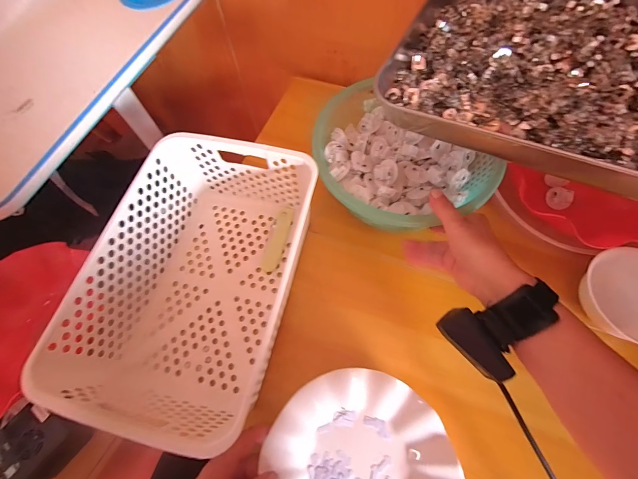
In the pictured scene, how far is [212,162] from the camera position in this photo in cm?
41.5

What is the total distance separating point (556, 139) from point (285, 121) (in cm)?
42.6

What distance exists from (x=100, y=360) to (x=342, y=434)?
0.924 ft

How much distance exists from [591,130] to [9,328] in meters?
0.724

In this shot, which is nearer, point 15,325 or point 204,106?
point 15,325

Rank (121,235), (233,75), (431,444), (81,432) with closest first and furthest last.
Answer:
(431,444) < (121,235) < (81,432) < (233,75)

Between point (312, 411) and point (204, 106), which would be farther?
point (204, 106)

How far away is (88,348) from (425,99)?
1.395 ft

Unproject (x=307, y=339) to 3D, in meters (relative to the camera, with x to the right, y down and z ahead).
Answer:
(-0.015, 0.129, 0.396)

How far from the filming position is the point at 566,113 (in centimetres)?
23.2

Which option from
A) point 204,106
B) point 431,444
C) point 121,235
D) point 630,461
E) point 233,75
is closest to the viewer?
point 630,461

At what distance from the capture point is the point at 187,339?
0.385 m

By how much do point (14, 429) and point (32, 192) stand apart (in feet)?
0.935

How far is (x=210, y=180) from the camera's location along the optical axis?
44.6 centimetres

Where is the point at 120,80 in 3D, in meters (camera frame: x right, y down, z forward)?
(-0.259, -0.208, 0.398)

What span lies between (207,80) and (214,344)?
2.100 ft

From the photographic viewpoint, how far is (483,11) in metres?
0.290

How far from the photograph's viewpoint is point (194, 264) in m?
0.430

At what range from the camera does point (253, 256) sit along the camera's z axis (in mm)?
430

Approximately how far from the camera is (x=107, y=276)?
1.114 feet

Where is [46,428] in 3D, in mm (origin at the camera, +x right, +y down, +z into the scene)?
(-327, 226, 366)

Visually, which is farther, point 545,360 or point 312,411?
point 312,411

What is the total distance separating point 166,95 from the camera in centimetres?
84.3
